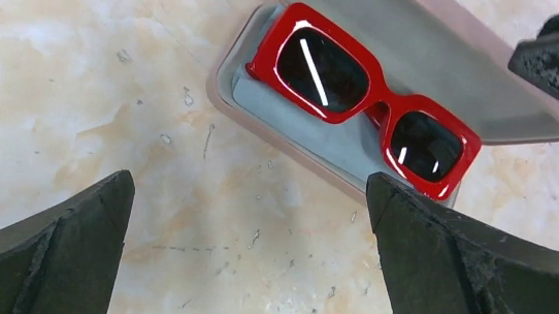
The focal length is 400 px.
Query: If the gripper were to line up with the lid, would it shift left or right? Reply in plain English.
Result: Looks like right.
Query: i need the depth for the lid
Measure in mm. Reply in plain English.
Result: 192 millimetres, roughly.
